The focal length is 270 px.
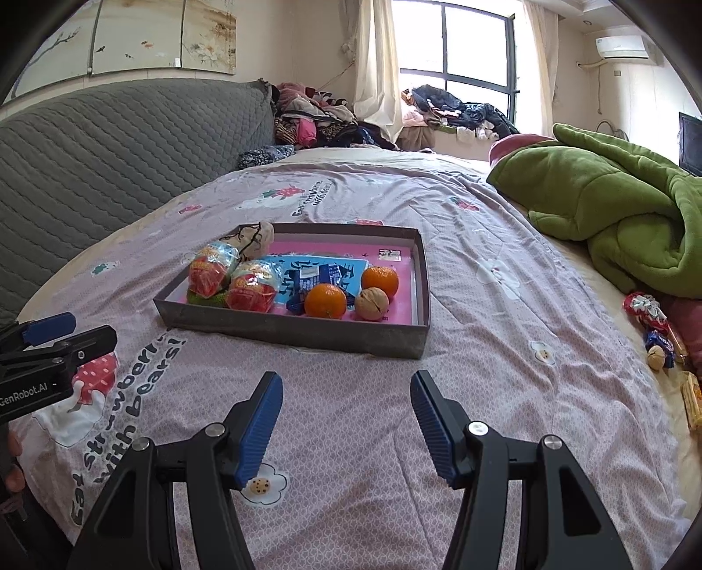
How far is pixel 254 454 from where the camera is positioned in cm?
7.6

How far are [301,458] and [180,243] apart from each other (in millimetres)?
478

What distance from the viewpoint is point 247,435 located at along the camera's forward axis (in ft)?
0.25

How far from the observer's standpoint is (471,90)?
7.365ft

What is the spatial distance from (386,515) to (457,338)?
17.2 cm

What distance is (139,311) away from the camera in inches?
11.31

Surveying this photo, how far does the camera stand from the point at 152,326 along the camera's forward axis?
0.867ft

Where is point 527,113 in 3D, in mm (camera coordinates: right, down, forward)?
(1992, -2152, 1903)

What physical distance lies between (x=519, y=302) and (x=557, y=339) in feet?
0.23

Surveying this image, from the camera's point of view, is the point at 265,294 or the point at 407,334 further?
the point at 265,294

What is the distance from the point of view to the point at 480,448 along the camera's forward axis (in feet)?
0.21

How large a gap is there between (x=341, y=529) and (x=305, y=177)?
860 mm

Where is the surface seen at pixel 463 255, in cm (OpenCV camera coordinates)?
(17.4, -7.8, 37.7)

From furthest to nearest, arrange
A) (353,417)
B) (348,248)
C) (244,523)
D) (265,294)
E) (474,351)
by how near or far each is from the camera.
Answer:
1. (348,248)
2. (265,294)
3. (474,351)
4. (353,417)
5. (244,523)

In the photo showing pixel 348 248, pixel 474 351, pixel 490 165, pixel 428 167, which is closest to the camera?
pixel 474 351

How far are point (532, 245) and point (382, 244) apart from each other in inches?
10.69

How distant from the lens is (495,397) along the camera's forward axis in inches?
7.29

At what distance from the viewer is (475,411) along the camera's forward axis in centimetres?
17.7

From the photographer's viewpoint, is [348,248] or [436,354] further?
[348,248]

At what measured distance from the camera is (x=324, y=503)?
0.437 feet

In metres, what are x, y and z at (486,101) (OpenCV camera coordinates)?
(1.708, -2.545, 2.282)

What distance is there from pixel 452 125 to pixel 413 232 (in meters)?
2.71

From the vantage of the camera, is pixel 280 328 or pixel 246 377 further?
pixel 280 328
